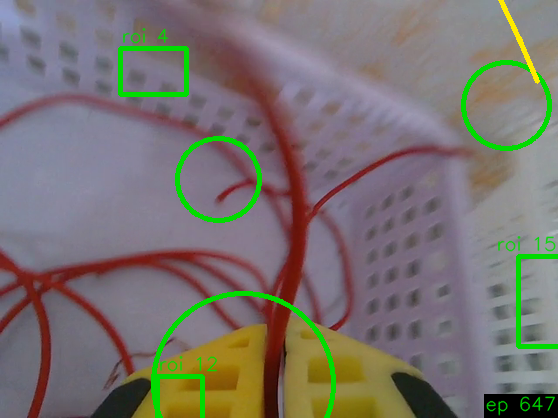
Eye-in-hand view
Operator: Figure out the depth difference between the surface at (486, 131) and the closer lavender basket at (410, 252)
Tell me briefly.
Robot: Around 2.5 inches, I think.
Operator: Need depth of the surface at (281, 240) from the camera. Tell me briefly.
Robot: Maybe 7.8 inches.
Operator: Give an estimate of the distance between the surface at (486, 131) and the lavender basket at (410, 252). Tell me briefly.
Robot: Best guess: 5.1 inches.
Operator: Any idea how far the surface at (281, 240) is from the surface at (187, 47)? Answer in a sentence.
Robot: I'd say 4.3 inches.
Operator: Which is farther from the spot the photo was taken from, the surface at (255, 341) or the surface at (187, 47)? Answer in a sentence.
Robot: The surface at (187, 47) is further away.
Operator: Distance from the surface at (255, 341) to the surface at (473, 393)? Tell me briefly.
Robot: Around 3.9 inches.
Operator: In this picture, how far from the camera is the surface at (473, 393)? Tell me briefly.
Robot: 4.9 inches from the camera.
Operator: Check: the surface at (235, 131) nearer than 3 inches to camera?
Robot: No.
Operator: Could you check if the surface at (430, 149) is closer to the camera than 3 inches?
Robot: No.
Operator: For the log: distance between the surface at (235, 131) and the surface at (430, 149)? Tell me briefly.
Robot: Around 4.1 inches.
